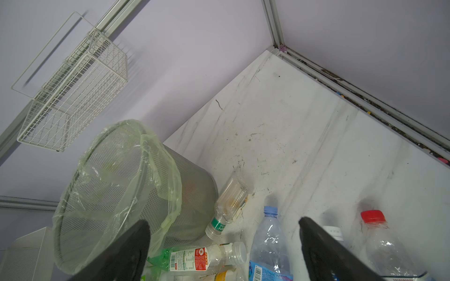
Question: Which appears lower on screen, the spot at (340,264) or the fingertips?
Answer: In the frame, the spot at (340,264) appears lower than the fingertips.

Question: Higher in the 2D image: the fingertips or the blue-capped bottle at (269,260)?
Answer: In the 2D image, the fingertips appear higher than the blue-capped bottle at (269,260).

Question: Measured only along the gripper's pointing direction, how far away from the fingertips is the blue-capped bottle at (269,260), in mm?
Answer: Something like 119 millimetres.

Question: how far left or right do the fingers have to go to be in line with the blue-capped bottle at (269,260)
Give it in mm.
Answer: Roughly 99 millimetres to the right.

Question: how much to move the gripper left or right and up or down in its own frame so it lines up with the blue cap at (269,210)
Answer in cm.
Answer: The gripper should go 11.1 centimetres to the right and 21.8 centimetres down.

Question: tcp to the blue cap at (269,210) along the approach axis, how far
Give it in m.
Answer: It's 0.189 metres.

